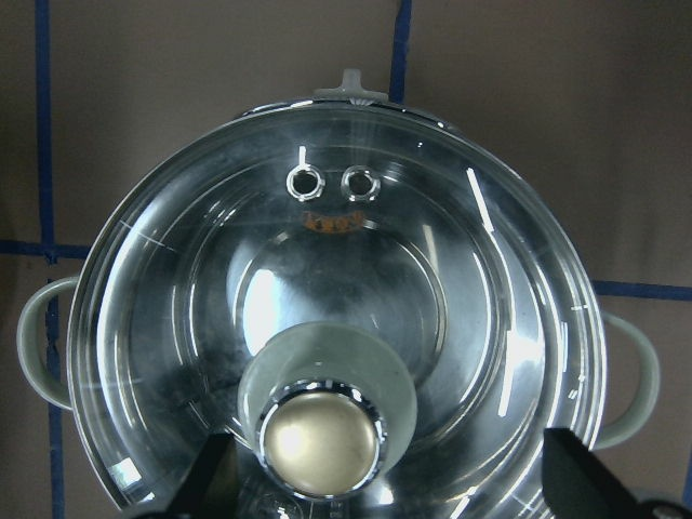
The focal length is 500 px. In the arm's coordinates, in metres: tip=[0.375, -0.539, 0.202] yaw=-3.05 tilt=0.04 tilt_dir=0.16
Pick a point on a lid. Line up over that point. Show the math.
Lid: pixel (357, 215)
Going straight down, the gripper lands at: (385, 432)
Error right in the image ≈ -0.012 m
Error up in the image ≈ 0.071 m
Image right, in the arm's axes = (cos(yaw), sin(yaw)) = (cos(-3.05), sin(-3.05)) = (-0.996, -0.091)
Image up, in the arm's axes = (-sin(yaw), cos(yaw)) = (0.091, -0.996)
Move = error right · image right + error up · image up = -0.012 · (-0.996, -0.091) + 0.071 · (0.091, -0.996) = (0.018, -0.070) m
New position = tip + move = (0.375, -0.539) + (0.018, -0.070) = (0.393, -0.609) m
Length of the move = √(0.018² + (-0.070)²) = 0.072 m
Lined up to begin with (within 0.02 m)? 0.072 ≥ 0.02, so no
